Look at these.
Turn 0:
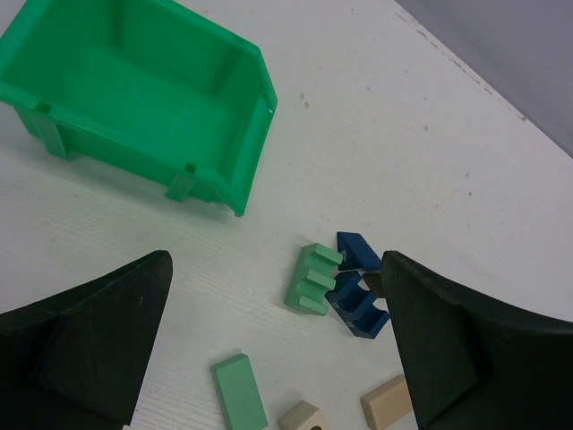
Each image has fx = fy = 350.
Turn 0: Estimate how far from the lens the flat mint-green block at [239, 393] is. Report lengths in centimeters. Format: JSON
{"value_cm": 27.7}

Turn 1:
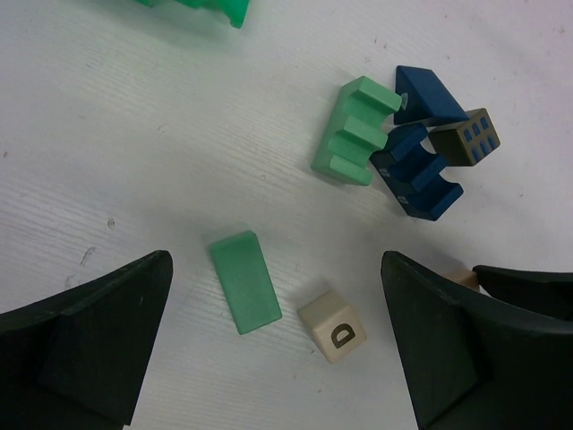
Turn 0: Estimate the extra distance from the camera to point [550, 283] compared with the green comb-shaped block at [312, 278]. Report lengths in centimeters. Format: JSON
{"value_cm": 21.1}

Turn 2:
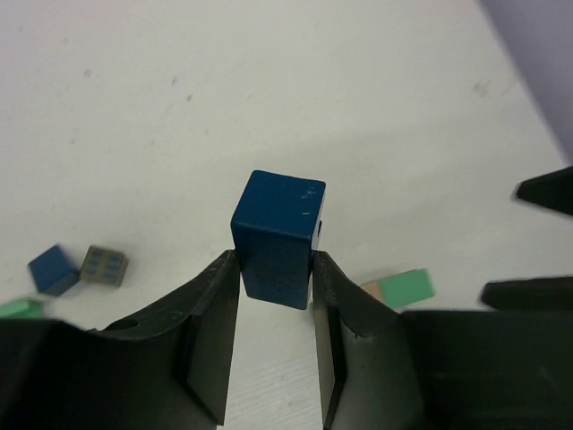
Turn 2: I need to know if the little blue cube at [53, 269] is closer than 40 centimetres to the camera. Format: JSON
{"value": true}

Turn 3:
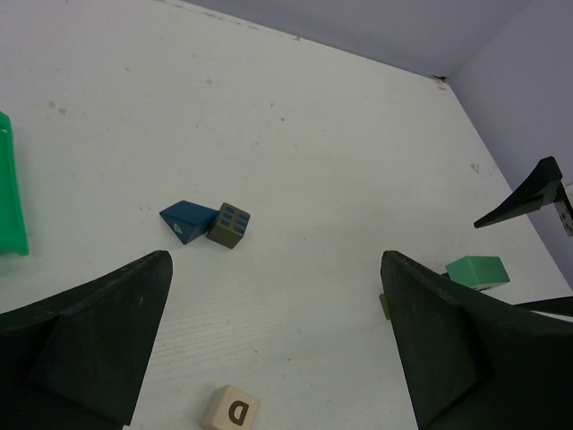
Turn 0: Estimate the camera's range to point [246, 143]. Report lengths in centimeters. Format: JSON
{"value_cm": 29.5}

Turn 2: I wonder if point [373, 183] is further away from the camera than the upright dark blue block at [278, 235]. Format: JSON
{"value": true}

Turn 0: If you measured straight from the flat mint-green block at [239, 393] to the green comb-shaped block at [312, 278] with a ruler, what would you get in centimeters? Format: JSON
{"value_cm": 11.1}

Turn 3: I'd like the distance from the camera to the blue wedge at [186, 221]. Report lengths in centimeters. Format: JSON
{"value_cm": 30.8}

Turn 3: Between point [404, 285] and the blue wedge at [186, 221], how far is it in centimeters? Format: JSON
{"value_cm": 23.0}

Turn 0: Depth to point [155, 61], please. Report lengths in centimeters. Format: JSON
{"value_cm": 29.8}

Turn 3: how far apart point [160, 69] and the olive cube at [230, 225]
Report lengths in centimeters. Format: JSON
{"value_cm": 23.6}

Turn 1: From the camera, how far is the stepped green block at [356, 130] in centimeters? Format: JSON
{"value_cm": 20.8}

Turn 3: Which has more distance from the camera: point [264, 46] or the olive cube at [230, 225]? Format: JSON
{"value": "point [264, 46]"}

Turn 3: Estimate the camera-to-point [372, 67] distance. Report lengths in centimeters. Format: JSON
{"value_cm": 70.4}

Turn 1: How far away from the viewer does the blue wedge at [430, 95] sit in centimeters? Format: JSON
{"value_cm": 22.3}

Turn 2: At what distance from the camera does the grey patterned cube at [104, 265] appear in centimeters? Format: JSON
{"value_cm": 29.8}

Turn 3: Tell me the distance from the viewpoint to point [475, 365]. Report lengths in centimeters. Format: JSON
{"value_cm": 7.4}

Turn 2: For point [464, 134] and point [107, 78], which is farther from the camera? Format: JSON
{"value": "point [464, 134]"}

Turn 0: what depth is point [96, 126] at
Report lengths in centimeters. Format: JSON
{"value_cm": 21.2}

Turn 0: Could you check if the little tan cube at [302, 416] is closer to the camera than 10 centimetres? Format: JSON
{"value": false}

